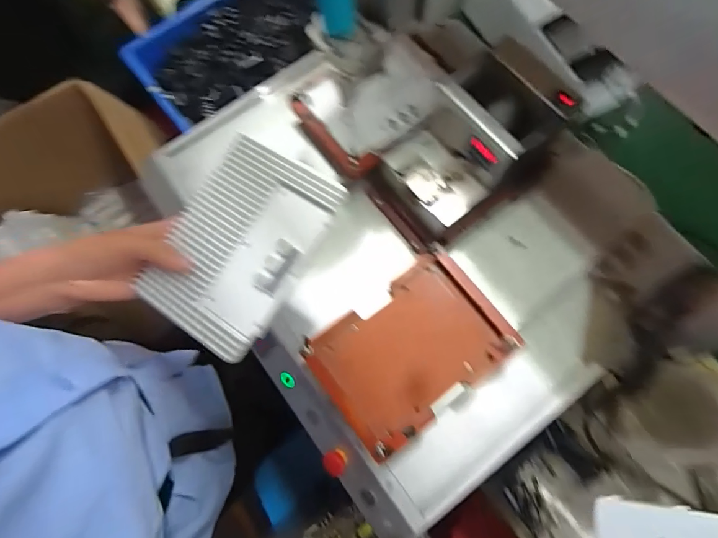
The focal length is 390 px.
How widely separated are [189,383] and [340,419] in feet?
0.704

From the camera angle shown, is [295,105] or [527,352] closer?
[527,352]

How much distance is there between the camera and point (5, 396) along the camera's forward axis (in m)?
0.232

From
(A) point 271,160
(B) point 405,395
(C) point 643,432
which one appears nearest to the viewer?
(A) point 271,160

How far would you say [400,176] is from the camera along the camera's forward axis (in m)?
0.505

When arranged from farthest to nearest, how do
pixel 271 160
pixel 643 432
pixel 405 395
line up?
pixel 643 432
pixel 405 395
pixel 271 160

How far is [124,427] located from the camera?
0.967 ft

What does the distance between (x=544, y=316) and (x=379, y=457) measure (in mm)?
271

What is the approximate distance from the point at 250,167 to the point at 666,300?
53.2 centimetres

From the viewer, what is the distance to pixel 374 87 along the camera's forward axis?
1.804 ft

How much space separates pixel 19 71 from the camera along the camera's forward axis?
1.009 metres

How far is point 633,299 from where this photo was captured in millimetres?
513

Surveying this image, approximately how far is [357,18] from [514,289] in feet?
1.208

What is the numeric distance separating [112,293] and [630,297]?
61.1 centimetres

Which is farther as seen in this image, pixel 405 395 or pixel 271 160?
pixel 405 395

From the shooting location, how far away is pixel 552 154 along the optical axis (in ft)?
1.777

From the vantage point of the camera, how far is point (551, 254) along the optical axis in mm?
515

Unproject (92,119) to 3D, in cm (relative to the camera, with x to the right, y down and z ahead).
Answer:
(-47.8, -26.9, 69.7)

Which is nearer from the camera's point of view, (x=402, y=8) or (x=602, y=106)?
(x=402, y=8)

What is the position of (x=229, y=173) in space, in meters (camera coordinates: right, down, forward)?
(-0.123, -0.091, 0.371)

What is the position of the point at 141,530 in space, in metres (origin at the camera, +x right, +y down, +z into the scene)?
(-0.144, 0.173, 0.257)

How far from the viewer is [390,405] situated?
0.453 m

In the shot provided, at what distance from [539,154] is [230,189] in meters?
0.424
